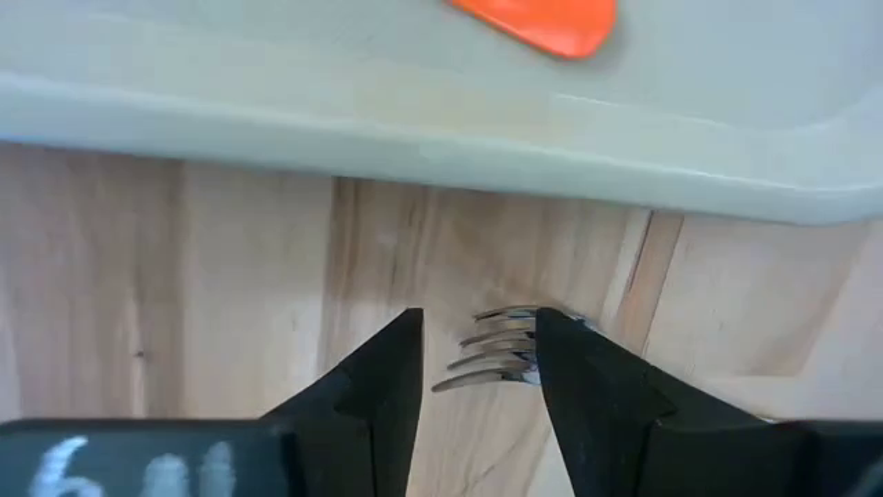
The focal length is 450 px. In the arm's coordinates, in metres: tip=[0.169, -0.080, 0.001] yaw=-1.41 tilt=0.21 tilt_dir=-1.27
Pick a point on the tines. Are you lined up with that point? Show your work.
Tines: at (494, 354)
Where the gripper would land: (469, 304)
Error right in the picture: about 0.007 m
Error up in the picture: about -0.016 m
Picture right, in the arm's axes = (cos(yaw), sin(yaw)) = (cos(-1.41), sin(-1.41)) = (0.160, -0.987)
Picture up, in the arm's axes = (-sin(yaw), cos(yaw)) = (0.987, 0.160)
Move = error right * picture right + error up * picture up = 0.007 * (0.160, -0.987) + (-0.016) * (0.987, 0.160) = (-0.015, -0.009) m
Target = tip + move = (0.169, -0.080) + (-0.015, -0.009) = (0.154, -0.089) m
Distance to move = sqrt((-0.015)^2 + (-0.009)^2) = 0.017 m
Lined up (within 0.02 m)? 0.017 < 0.02, so yes
